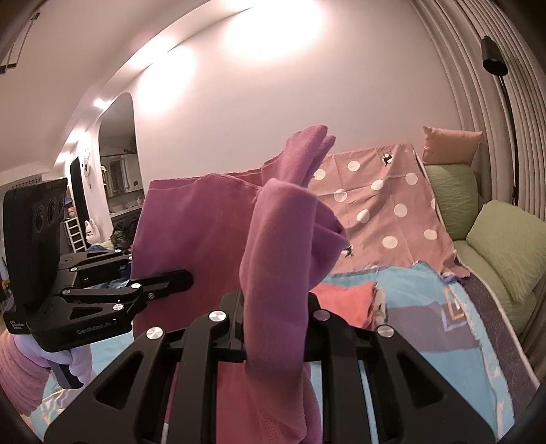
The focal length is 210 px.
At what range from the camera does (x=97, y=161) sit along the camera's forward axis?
2.267m

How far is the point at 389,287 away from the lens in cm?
52.4

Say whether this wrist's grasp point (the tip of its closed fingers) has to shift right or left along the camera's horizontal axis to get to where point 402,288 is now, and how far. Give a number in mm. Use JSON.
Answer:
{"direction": "right", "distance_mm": 381}

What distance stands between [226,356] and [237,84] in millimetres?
1600

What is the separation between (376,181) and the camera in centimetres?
95.5

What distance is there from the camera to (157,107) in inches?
60.48

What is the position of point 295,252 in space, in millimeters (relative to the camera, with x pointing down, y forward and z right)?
(10, 70, 8)

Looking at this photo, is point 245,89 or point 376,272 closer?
point 376,272

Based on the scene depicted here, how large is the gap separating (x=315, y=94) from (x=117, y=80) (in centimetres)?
209.7

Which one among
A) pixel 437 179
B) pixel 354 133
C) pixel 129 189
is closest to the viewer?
pixel 437 179

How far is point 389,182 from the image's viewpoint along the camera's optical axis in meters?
0.919

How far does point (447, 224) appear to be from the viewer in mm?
775

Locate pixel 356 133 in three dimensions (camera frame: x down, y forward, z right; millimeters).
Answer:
(-524, 1093, 509)

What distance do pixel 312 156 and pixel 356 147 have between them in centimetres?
118.7

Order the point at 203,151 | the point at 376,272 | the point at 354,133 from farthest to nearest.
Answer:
the point at 203,151 → the point at 354,133 → the point at 376,272

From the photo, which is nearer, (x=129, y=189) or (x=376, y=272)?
(x=376, y=272)

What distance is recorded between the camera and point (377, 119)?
1.032 m

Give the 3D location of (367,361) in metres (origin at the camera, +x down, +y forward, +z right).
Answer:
(0.053, 0.061, 0.037)

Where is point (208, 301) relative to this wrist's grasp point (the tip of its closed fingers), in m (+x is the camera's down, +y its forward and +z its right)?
(0.025, 0.022, -0.049)

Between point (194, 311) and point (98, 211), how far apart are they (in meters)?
3.515

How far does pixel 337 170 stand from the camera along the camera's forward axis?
1079 mm

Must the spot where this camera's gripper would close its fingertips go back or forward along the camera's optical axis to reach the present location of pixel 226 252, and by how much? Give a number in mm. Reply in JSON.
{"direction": "forward", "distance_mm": 29}

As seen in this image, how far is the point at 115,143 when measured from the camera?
113.67 inches

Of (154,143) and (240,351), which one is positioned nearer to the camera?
(240,351)

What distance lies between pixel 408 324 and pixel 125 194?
4.306m

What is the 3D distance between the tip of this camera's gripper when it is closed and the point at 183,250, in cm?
8.5

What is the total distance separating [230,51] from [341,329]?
1801 mm
